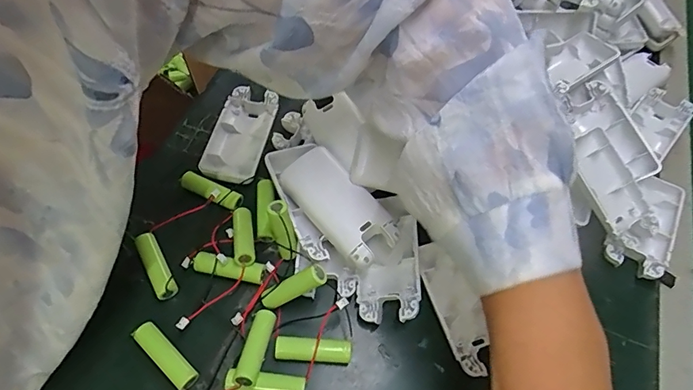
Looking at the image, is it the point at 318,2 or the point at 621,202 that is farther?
the point at 621,202

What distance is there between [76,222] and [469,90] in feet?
0.653

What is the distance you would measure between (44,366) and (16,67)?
164mm

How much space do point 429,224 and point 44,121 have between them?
0.605ft

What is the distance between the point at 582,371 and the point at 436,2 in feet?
0.595

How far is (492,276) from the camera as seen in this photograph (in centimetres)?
20.1

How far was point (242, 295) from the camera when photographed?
0.319 m

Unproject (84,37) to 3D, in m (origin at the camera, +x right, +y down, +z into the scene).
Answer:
(-0.094, -0.057, 0.160)

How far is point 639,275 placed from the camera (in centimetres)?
34.3

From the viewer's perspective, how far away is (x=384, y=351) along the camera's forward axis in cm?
30.6

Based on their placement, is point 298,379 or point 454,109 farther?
point 298,379

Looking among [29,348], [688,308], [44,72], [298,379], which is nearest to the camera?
[44,72]

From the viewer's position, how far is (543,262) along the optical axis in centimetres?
19.5

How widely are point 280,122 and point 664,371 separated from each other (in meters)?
0.342

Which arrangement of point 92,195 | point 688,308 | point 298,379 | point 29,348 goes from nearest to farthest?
1. point 92,195
2. point 29,348
3. point 298,379
4. point 688,308

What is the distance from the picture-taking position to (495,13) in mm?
219

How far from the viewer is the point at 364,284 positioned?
32.3 centimetres

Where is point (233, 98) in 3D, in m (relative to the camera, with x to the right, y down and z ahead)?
(-0.100, -0.086, 0.396)

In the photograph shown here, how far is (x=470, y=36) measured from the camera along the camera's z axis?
213 mm

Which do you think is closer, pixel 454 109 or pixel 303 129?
pixel 454 109

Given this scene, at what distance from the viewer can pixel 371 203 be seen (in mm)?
316

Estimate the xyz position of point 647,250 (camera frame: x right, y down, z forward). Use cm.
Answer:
(23.8, 4.4, 35.3)

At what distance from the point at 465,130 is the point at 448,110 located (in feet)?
0.041
